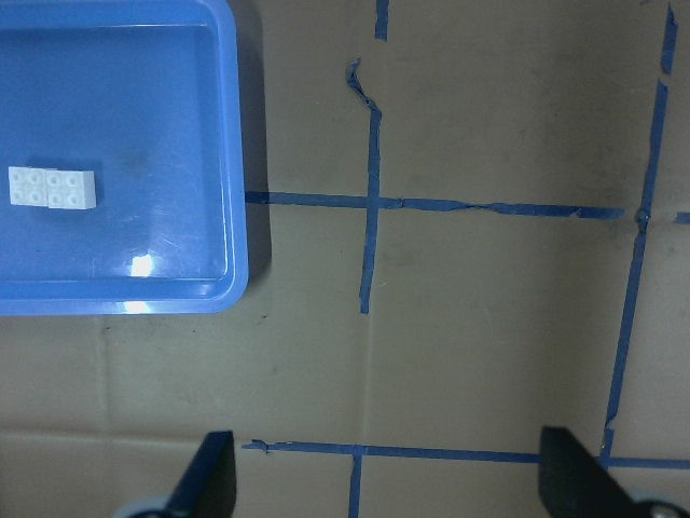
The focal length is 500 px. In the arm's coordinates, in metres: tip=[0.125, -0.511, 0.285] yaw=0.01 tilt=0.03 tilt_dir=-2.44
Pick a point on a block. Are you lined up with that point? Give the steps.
Block: pixel (27, 180)
Going straight down, the gripper lands at: (368, 281)
Offset right in the image ≈ -0.286 m
Offset up in the image ≈ 0.096 m
Image right, in the arm's axes = (cos(yaw), sin(yaw)) = (cos(0.01), sin(0.01)) = (1.000, 0.010)
Image up, in the arm's axes = (-sin(yaw), cos(yaw)) = (-0.010, 1.000)
Move = offset right × image right + offset up × image up = -0.286 × (1.000, 0.010) + 0.096 × (-0.010, 1.000) = (-0.287, 0.093) m
Target = tip + move = (0.125, -0.511) + (-0.287, 0.093) = (-0.162, -0.418) m
Length of the move = √((-0.287)² + 0.093²) = 0.302 m
Lined up (within 0.02 m)? 0.302 ≥ 0.02, so no
